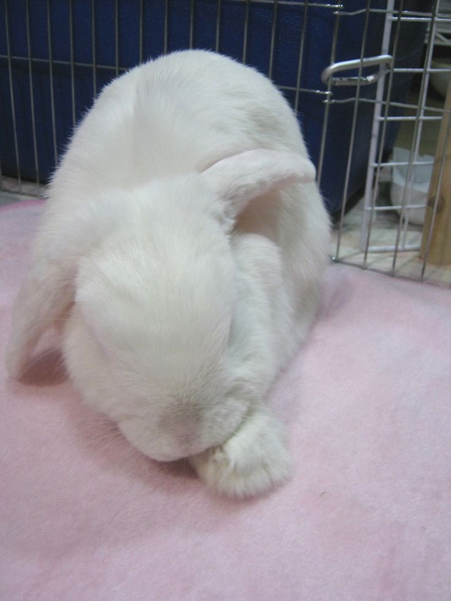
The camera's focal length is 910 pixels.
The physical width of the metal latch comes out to 0.8 inches.
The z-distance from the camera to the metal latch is 28.5 inches.
